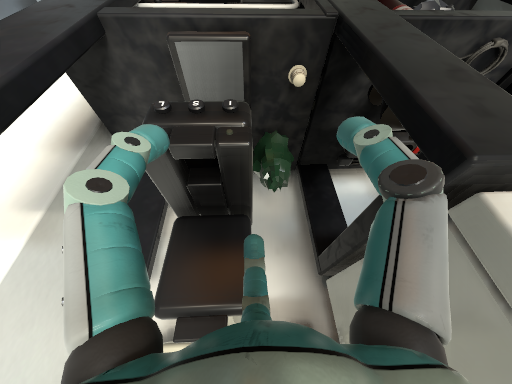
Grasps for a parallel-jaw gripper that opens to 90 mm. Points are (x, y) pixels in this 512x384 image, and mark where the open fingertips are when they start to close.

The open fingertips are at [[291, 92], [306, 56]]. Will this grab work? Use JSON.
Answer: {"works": true}

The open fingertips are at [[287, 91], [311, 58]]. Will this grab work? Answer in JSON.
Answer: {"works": true}

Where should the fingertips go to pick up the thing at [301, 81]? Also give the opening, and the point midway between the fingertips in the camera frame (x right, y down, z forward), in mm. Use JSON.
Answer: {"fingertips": [[288, 87], [309, 61]], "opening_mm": 59, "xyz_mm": [84, -233, 390]}

